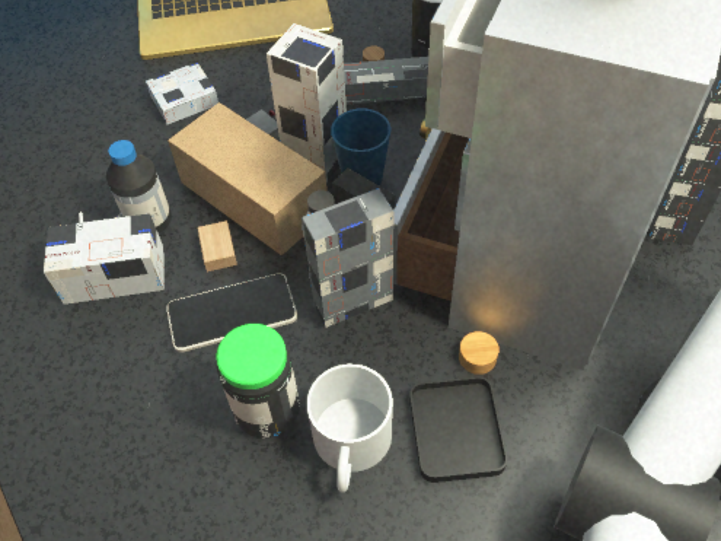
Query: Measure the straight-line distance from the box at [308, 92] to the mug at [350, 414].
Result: In the real scene, the box at [308, 92] and the mug at [350, 414] are separated by 392 millimeters, point to point.
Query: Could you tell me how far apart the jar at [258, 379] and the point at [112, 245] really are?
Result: Going straight from the jar at [258, 379] to the point at [112, 245] covers 298 millimeters.
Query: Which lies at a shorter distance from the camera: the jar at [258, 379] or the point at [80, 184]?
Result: When the jar at [258, 379] and the point at [80, 184] are compared by distance to the camera, the closer is the jar at [258, 379].
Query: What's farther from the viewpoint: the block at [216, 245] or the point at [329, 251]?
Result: Between the block at [216, 245] and the point at [329, 251], the object deeper in the scene is the block at [216, 245].
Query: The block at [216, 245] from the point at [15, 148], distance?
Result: The block at [216, 245] and the point at [15, 148] sit about 377 millimeters from each other.
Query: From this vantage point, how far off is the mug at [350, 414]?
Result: The distance from the camera to the mug at [350, 414] is 888 millimeters.
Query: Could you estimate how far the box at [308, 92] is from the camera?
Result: The box at [308, 92] appears at a camera distance of 965 millimeters.
